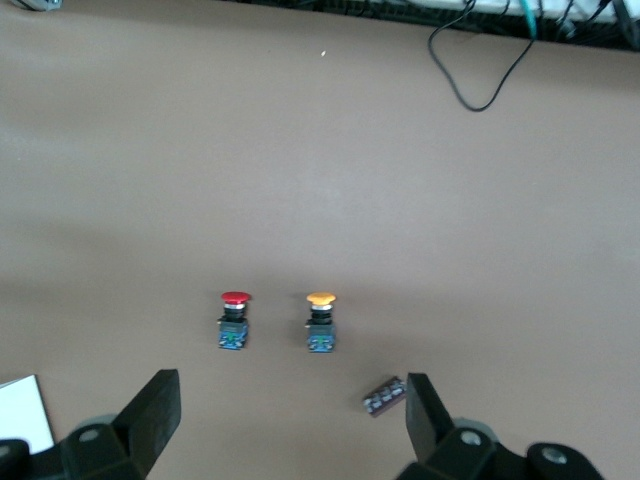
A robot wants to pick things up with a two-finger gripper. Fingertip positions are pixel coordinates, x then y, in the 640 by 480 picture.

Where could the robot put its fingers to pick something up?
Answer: [[376, 381], [394, 408]]

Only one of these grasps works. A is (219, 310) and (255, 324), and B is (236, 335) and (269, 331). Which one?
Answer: A

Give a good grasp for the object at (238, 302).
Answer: [[215, 317], [255, 320]]

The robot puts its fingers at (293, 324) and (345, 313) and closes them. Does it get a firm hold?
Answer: Yes

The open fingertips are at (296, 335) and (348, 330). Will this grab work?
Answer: Yes

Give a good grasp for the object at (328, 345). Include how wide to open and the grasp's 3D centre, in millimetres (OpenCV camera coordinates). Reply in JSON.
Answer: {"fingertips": [[299, 319], [340, 321]], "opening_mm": 60, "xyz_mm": [-3, 114, 561]}

